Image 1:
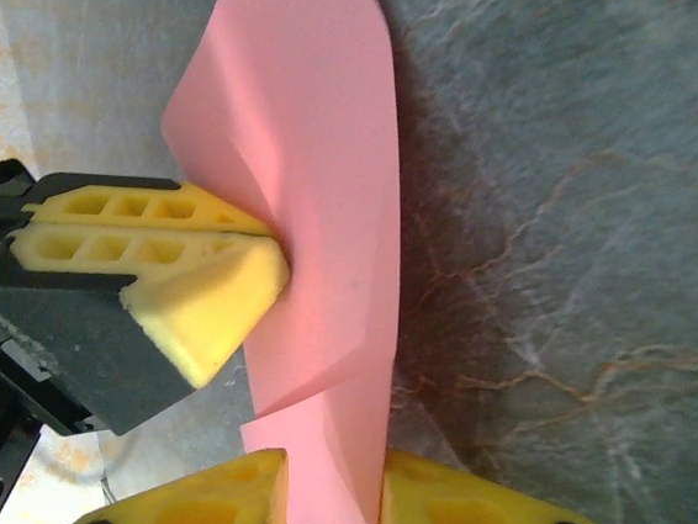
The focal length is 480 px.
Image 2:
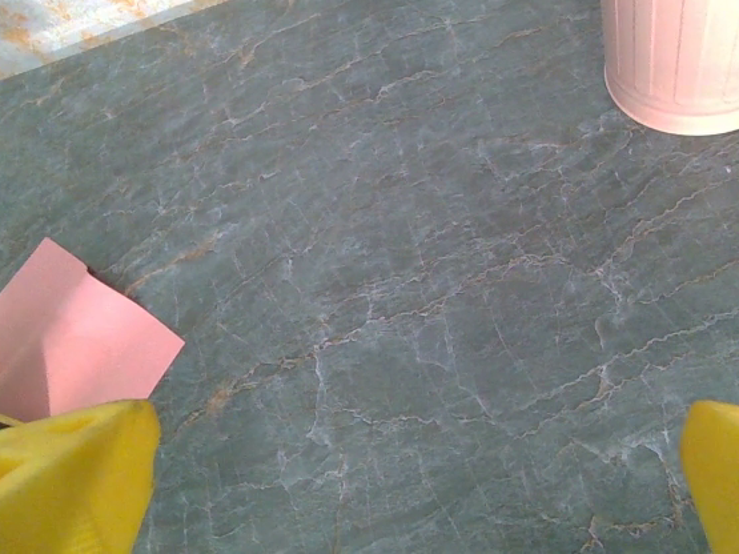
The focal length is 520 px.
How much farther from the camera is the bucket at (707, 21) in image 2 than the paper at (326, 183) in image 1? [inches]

3 in

